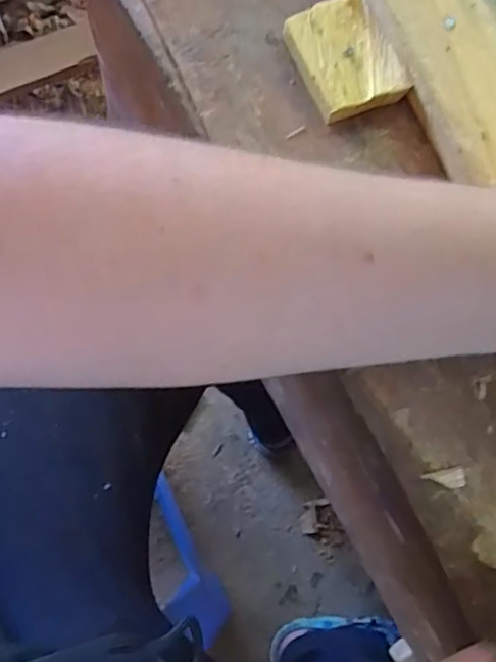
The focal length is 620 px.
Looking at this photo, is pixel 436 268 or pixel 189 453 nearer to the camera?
pixel 436 268

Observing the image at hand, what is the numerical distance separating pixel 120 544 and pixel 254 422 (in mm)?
435

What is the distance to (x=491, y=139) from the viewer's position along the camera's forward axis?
9.64 inches

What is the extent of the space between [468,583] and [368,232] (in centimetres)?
14.9

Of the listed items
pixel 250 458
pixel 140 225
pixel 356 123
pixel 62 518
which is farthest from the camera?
pixel 250 458

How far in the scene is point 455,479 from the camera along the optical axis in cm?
23.7

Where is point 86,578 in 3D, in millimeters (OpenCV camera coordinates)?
(-92, 140, 358)

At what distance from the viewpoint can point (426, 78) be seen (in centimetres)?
24.9

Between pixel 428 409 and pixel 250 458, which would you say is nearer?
pixel 428 409

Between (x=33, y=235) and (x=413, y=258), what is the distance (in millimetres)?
108

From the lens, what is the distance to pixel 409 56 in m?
0.253

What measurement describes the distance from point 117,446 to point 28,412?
5.6cm

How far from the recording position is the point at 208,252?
0.576 ft

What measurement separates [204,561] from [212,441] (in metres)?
0.165

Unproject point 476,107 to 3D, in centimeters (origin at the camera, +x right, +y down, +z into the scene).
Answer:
(9.1, -8.9, 24.6)

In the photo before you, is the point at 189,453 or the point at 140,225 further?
the point at 189,453

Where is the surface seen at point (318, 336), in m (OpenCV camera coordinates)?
(0.022, 0.002, 0.196)

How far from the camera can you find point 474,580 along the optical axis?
0.797ft

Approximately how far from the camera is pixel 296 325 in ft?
0.623

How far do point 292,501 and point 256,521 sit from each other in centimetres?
5.9

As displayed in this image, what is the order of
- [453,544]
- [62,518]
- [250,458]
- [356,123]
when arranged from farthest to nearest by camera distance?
[250,458], [62,518], [356,123], [453,544]

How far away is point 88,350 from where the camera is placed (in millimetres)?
188

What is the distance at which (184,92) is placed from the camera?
10.55 inches
